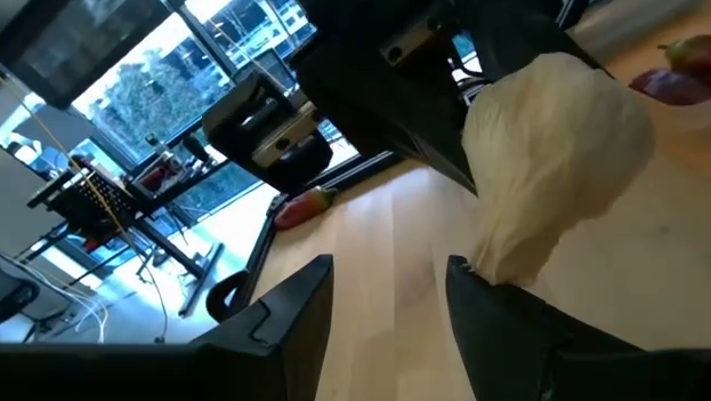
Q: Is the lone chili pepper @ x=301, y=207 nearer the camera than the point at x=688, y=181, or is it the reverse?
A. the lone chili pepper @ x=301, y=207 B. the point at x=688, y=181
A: B
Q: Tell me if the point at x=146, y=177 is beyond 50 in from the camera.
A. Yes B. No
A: A
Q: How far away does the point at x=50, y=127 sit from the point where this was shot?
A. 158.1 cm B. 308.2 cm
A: B
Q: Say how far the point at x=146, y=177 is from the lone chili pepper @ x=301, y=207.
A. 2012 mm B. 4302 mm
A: A
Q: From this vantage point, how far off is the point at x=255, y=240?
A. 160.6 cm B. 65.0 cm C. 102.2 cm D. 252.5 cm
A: B
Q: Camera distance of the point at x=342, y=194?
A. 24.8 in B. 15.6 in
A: A
